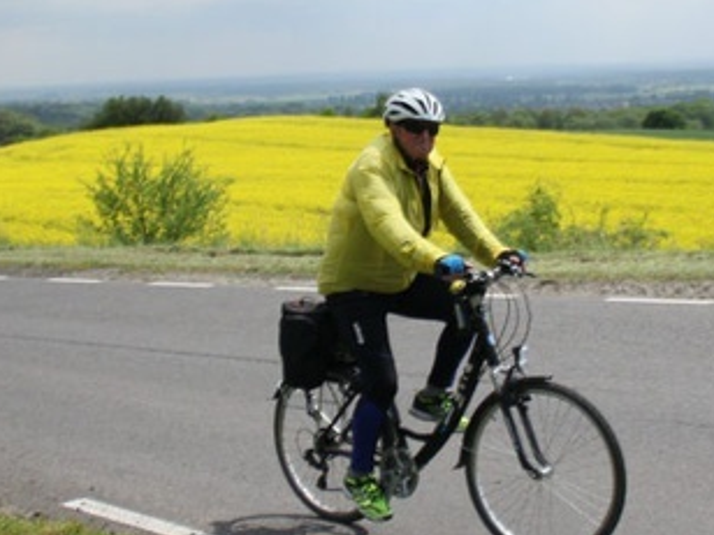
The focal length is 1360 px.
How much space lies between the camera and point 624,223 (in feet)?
66.5

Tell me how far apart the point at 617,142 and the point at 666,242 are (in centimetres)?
2756

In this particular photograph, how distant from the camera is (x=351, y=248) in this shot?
5.70 metres

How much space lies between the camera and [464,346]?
5.69 meters

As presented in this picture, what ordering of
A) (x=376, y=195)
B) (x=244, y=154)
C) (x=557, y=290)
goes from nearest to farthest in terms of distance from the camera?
(x=376, y=195) < (x=557, y=290) < (x=244, y=154)

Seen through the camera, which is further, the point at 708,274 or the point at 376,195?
the point at 708,274

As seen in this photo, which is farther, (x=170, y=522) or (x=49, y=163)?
(x=49, y=163)

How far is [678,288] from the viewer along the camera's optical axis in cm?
1170

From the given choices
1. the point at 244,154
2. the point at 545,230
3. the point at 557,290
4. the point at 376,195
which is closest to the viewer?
the point at 376,195

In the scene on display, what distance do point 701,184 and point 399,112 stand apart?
1141 inches

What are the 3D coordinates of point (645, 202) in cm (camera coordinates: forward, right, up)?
(2953, 633, 142)

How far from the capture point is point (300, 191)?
34391 millimetres

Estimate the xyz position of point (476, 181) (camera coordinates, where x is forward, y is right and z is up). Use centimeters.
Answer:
(3499, 309, 222)

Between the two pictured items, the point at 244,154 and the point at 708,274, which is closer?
the point at 708,274

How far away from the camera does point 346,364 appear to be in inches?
241

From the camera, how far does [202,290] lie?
1433cm

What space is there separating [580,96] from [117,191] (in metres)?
40.5

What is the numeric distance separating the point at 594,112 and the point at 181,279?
49.6m

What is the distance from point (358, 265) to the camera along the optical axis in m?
5.71

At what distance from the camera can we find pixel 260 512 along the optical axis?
6479mm

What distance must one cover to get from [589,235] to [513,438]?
1434 cm

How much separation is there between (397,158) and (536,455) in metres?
1.34

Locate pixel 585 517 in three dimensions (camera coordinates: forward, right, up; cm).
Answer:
(544, 92, -101)
